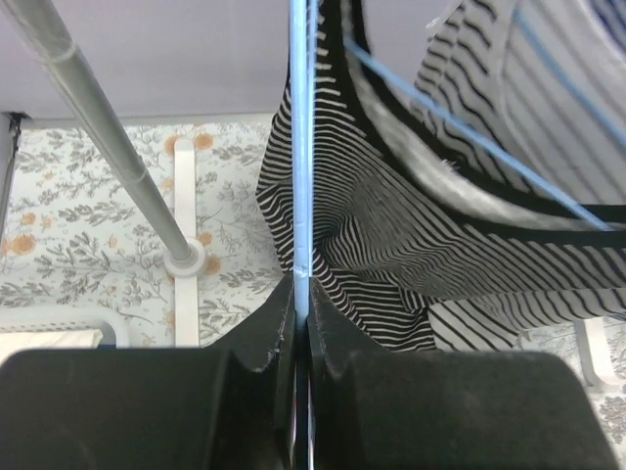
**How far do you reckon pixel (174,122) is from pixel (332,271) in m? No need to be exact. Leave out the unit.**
0.35

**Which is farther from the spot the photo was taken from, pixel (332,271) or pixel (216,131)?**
pixel (216,131)

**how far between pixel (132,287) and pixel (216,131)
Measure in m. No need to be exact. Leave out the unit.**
0.27

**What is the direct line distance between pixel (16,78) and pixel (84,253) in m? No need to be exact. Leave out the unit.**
0.26

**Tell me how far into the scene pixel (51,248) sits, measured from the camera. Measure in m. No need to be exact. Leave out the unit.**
0.53

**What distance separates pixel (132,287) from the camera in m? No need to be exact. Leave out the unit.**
0.52

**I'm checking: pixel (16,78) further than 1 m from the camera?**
No

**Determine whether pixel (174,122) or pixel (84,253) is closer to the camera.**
pixel (84,253)

